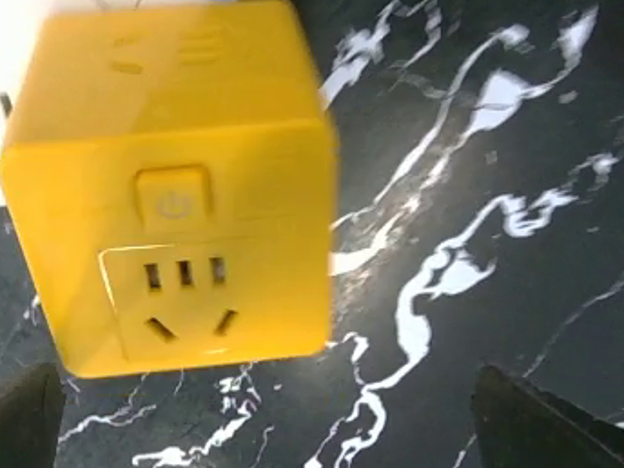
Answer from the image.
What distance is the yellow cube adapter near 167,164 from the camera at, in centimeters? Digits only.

12.3

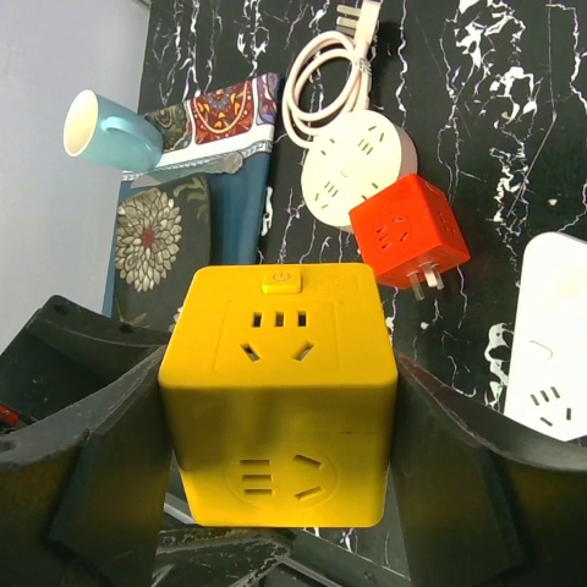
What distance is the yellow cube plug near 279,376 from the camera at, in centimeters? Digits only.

11.5

